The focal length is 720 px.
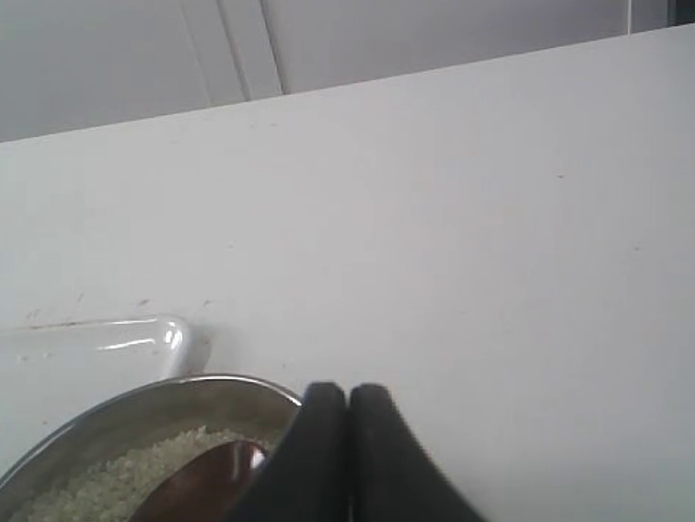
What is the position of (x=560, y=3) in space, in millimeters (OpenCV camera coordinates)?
(254, -308, 858)

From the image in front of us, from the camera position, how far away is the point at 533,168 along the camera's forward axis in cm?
50.6

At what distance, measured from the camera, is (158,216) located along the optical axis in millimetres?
547

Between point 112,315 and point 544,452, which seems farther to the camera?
point 112,315

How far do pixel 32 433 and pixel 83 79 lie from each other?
722mm

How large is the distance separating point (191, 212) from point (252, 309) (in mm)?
145

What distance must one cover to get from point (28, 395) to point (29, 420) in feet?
0.070

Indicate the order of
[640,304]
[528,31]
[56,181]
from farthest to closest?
1. [528,31]
2. [56,181]
3. [640,304]

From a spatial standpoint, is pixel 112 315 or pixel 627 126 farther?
pixel 627 126

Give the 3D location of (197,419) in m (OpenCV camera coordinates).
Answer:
(-0.065, 0.069, 0.315)

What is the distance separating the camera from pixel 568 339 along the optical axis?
36.3 cm

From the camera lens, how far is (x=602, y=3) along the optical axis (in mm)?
856

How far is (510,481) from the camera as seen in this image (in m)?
0.302

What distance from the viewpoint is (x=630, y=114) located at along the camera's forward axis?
21.43 inches

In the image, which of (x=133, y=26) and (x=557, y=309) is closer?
(x=557, y=309)

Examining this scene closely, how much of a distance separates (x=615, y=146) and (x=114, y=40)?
0.692 meters

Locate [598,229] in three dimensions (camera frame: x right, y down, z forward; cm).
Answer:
(15.0, -1.9, 43.3)

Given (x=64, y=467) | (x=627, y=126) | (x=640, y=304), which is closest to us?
(x=64, y=467)

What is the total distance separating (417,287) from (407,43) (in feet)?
1.874

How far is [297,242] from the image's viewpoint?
0.482 m

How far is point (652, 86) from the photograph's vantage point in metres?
0.575

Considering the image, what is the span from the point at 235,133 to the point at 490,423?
410 mm

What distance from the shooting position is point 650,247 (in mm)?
410
